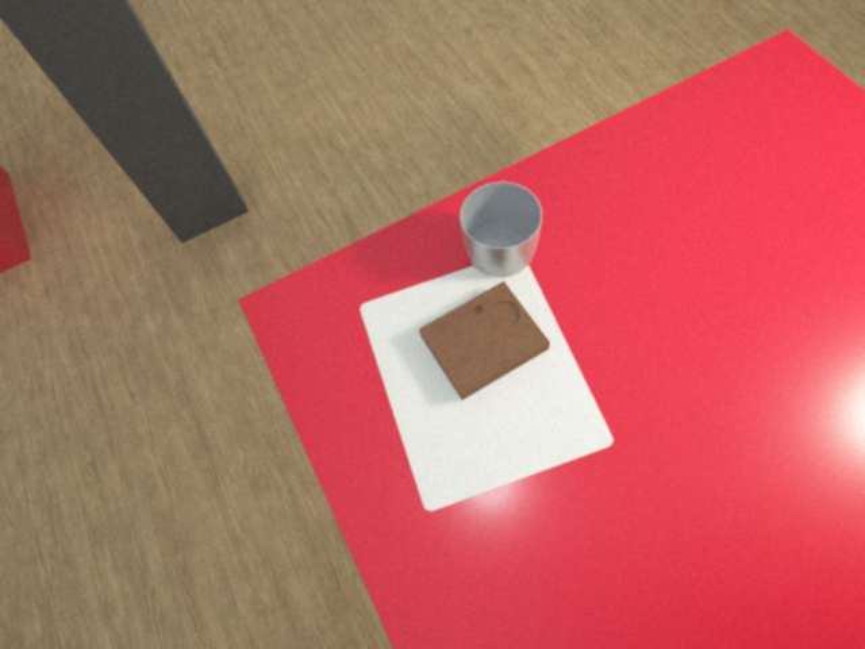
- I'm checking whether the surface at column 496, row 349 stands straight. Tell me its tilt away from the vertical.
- About 90 degrees
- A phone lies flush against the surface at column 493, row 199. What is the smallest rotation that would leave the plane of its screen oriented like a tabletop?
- About 87 degrees
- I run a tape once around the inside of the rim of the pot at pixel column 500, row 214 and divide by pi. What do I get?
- About 113 millimeters
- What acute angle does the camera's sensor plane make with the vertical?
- About 63 degrees
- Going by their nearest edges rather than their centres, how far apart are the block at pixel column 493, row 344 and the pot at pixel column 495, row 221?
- About 16 millimeters
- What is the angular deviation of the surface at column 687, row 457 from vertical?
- About 90 degrees
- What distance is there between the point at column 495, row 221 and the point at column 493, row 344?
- About 223 millimeters
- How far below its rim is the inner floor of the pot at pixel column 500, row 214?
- About 87 millimeters
